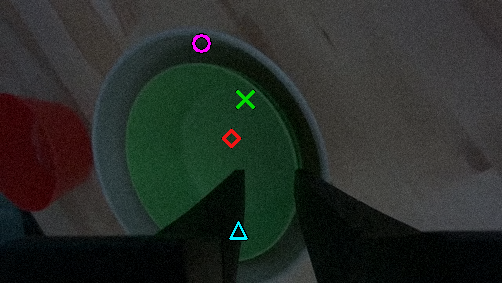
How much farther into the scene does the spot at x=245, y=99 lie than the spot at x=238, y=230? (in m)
0.086m
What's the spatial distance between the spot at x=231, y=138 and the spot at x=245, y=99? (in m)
0.031m
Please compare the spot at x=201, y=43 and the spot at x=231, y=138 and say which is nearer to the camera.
The spot at x=201, y=43
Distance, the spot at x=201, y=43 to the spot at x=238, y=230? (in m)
0.103m
